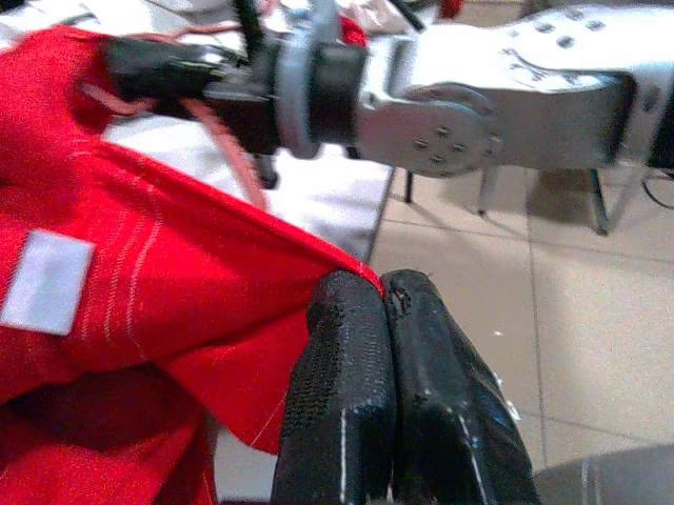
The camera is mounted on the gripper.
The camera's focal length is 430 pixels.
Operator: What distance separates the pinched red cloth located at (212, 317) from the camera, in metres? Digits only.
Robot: 0.121
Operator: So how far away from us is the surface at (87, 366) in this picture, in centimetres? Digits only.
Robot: 14.3
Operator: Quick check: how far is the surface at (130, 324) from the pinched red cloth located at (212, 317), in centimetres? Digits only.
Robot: 2.8
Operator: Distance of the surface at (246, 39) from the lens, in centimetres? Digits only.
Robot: 19.5
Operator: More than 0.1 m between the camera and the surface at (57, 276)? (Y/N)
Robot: Y.
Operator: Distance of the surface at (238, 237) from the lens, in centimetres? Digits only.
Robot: 11.5
